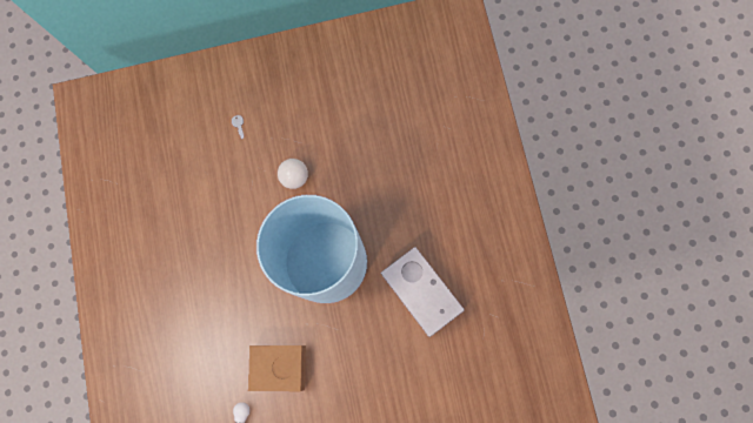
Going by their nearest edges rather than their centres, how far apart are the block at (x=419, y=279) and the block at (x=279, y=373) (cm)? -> Approximately 15.4 cm
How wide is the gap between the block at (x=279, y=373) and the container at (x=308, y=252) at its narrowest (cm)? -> Approximately 6.5 cm
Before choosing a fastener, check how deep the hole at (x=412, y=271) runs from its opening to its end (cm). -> Approximately 1.6 cm
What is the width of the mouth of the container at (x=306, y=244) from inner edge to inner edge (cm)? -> Approximately 12.6 cm
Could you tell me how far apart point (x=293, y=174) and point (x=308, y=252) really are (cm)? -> Approximately 12.1 cm
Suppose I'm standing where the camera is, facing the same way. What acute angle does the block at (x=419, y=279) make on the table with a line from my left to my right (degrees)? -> Approximately 53°
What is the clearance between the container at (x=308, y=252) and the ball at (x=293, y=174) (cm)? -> Approximately 5.9 cm
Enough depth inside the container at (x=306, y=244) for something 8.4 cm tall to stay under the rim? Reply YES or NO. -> YES
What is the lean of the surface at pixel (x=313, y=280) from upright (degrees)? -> Approximately 90°
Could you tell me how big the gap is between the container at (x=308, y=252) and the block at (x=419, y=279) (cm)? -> Approximately 2.5 cm
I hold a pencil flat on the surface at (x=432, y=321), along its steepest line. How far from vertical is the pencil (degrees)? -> Approximately 90°
